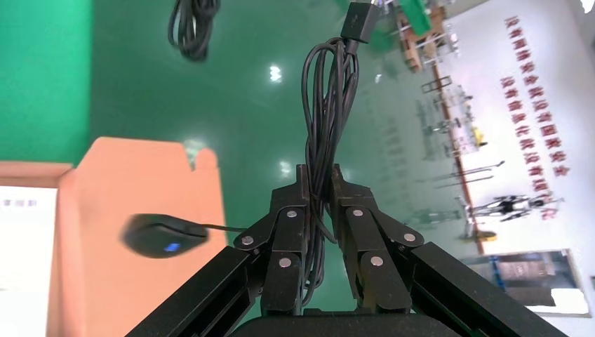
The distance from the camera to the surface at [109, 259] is 44.4 cm.
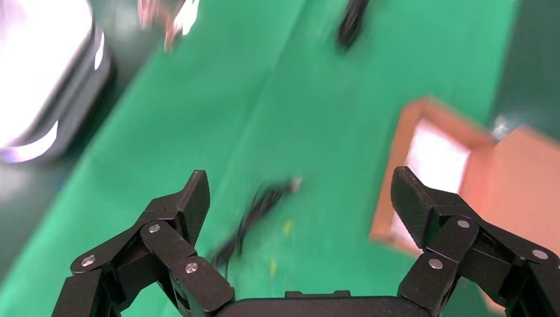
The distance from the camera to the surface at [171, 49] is 39.2 cm.
